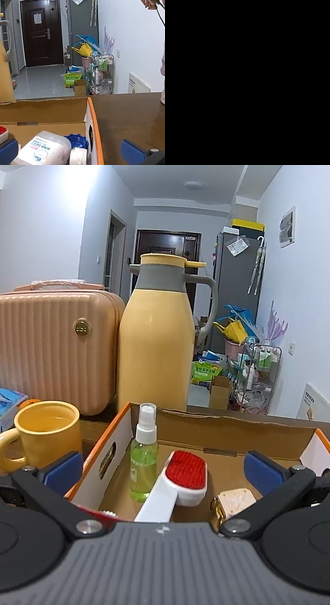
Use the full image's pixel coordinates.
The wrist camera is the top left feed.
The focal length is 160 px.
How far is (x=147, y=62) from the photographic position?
1.097 m

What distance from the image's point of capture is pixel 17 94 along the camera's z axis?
265.9 cm

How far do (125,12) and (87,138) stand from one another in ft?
4.757

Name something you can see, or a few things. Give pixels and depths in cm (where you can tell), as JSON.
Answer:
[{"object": "blue lid", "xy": [77, 139], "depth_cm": 29.0}, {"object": "clear jar", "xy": [41, 153]}, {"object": "table", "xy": [154, 130], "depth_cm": 34.7}, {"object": "orange-rimmed cardboard box", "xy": [94, 117], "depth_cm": 27.8}, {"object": "white tape roll", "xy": [78, 161], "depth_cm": 21.3}]

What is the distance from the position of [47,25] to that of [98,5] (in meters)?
2.046

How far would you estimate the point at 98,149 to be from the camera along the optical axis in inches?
7.82

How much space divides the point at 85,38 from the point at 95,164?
258.2 centimetres

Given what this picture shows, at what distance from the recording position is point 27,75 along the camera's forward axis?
147.94 inches

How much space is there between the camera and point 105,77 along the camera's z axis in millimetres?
2012

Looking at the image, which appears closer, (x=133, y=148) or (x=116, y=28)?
(x=133, y=148)

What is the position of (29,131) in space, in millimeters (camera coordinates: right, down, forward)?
(-127, 118, 352)

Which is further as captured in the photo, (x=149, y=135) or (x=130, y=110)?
(x=130, y=110)

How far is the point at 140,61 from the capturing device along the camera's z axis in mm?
1238

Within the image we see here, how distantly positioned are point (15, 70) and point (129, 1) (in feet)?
10.584

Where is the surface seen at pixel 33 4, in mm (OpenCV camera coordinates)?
(-1328, -2283, 3969)

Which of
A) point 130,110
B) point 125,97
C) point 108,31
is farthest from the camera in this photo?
point 108,31

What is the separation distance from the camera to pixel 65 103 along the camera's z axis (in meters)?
0.369

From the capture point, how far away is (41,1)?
156.08 inches
